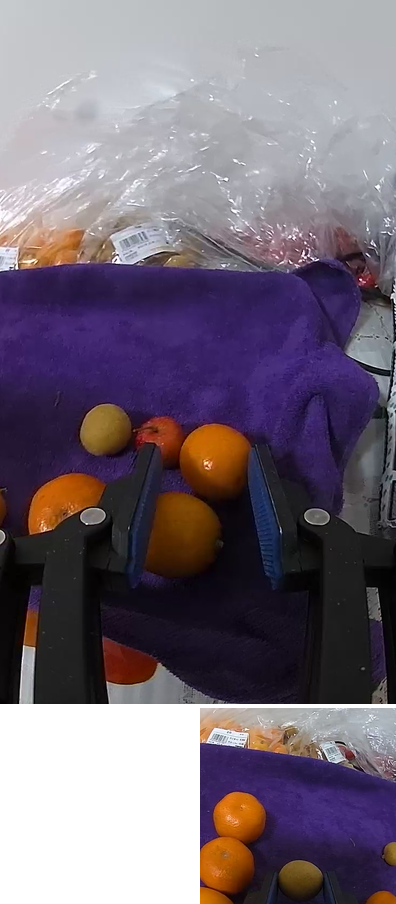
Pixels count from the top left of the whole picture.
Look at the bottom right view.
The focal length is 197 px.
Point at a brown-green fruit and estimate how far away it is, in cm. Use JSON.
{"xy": [301, 884], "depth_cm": 10.9}
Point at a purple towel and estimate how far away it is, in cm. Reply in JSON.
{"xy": [319, 803], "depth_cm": 23.2}
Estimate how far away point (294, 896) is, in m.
0.110
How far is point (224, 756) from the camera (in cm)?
19.9
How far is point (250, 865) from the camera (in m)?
0.129
